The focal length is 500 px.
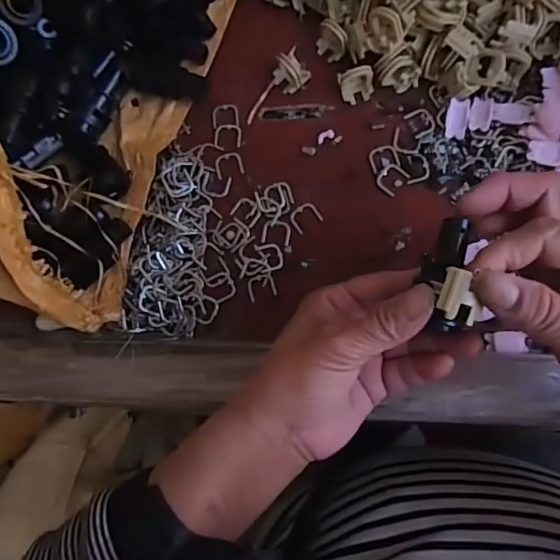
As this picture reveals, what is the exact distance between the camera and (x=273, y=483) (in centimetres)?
24.5

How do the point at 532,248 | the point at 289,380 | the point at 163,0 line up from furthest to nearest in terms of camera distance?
1. the point at 163,0
2. the point at 289,380
3. the point at 532,248

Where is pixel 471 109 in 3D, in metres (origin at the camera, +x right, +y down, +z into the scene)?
(0.124, -0.110, 0.326)

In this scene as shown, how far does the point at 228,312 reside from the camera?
1.102ft

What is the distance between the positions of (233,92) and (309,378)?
0.221 meters

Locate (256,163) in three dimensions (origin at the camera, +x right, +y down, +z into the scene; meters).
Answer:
(-0.016, -0.080, 0.346)

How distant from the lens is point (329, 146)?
0.341 meters

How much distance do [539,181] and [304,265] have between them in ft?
0.495

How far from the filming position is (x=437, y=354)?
24.5cm

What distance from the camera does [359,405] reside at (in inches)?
10.28

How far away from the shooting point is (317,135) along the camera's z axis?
0.341 meters

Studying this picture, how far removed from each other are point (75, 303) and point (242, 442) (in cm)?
14.7

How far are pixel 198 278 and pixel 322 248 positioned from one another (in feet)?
0.282

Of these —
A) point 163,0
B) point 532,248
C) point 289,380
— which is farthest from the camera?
point 163,0

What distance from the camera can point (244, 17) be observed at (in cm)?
36.0

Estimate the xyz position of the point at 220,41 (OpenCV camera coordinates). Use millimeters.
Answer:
(-43, -171, 359)

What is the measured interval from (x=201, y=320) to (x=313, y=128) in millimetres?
151

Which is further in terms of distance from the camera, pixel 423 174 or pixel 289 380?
pixel 423 174

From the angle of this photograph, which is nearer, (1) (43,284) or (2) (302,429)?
(2) (302,429)

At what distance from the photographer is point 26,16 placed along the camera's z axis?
31.0 cm

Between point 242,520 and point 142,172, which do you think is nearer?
point 242,520

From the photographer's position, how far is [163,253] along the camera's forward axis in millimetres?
338

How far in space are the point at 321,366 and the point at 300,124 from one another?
0.611 feet
